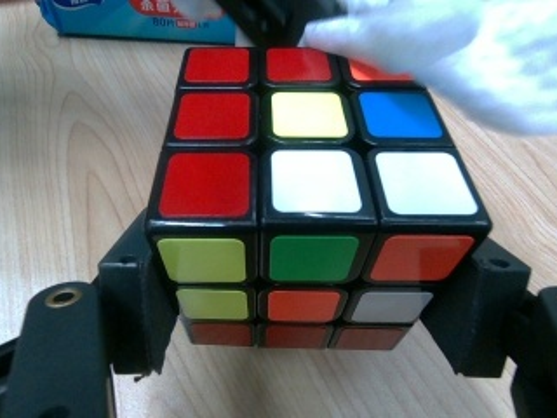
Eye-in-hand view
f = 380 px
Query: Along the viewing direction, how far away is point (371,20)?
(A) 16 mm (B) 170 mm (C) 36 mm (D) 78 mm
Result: (D) 78 mm
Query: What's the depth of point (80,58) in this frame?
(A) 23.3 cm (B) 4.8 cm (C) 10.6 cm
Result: (A) 23.3 cm
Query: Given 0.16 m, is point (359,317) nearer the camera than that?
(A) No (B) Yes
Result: (B) Yes
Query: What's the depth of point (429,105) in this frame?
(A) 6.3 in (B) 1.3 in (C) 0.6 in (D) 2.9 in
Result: (D) 2.9 in
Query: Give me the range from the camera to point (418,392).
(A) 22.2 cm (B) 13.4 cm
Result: (B) 13.4 cm
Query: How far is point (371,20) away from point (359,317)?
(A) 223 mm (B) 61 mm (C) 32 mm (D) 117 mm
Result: (B) 61 mm
